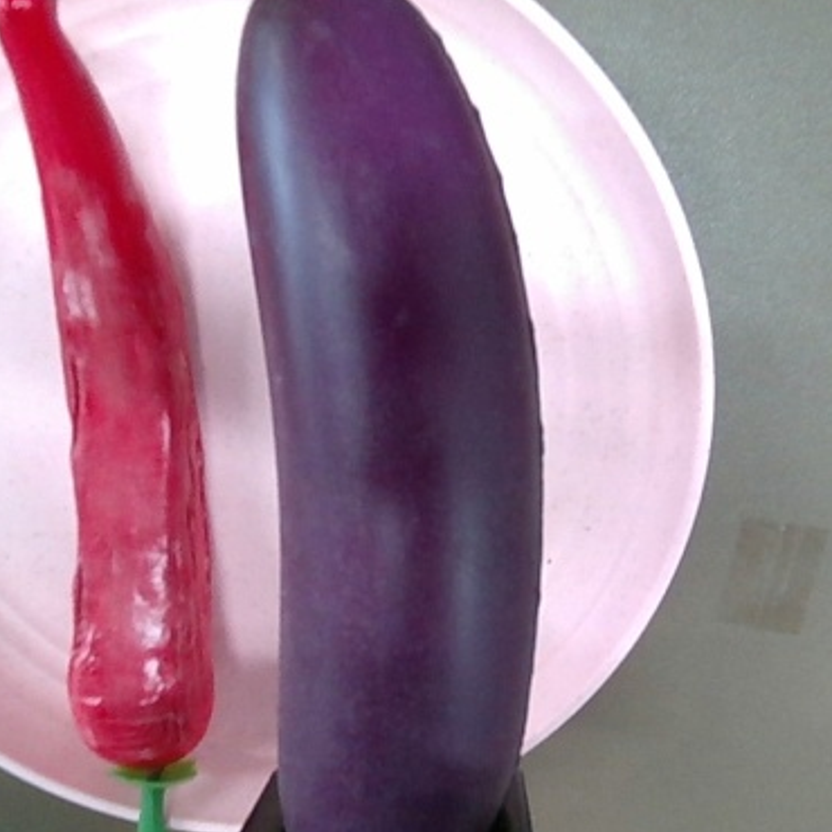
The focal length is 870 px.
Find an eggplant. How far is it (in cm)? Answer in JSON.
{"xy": [378, 219], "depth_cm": 10.8}
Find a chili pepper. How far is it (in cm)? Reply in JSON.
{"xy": [138, 680], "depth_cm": 18.4}
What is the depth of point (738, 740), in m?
0.231
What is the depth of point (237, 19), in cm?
17.6
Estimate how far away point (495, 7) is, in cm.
16.4
